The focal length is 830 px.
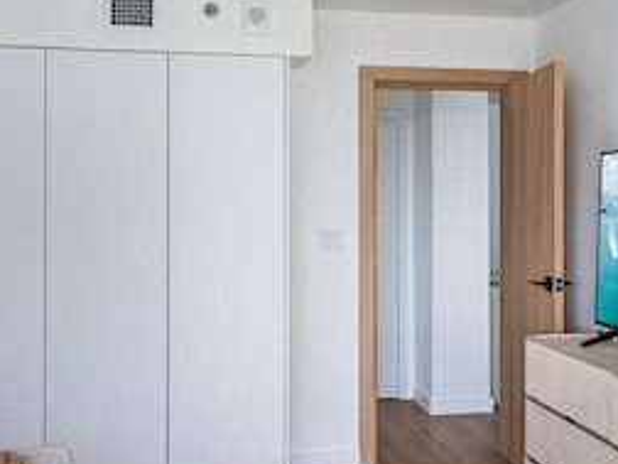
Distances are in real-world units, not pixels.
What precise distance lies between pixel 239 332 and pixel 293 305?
468 millimetres

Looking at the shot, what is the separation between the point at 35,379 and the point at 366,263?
5.87 ft

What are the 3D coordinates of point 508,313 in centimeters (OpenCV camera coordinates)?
(112, 45, 461)

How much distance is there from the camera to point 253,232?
412cm

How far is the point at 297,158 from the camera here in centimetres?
449

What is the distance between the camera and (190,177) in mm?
4053

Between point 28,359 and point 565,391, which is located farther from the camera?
point 28,359

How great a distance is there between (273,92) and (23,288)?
1.52 m

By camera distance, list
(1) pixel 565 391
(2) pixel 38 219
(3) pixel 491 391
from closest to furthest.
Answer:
(1) pixel 565 391
(2) pixel 38 219
(3) pixel 491 391

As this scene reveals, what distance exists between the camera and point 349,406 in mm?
4569

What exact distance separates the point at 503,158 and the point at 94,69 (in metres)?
2.25

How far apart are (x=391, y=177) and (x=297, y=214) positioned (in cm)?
182

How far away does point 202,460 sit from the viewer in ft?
13.6

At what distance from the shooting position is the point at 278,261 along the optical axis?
4.15 metres

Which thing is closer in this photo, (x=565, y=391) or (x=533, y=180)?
(x=565, y=391)

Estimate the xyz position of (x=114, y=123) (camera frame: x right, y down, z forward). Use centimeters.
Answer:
(-93, -52, 398)

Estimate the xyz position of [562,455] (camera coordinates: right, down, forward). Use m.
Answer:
(0.97, 0.85, 3.16)

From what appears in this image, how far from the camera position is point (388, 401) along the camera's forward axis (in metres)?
6.16

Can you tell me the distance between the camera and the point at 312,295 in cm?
452

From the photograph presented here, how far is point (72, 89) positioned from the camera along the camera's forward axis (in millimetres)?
3941

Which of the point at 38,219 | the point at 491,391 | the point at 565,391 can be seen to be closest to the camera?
the point at 565,391

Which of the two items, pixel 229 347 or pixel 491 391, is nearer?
pixel 229 347

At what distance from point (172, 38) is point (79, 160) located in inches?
29.0
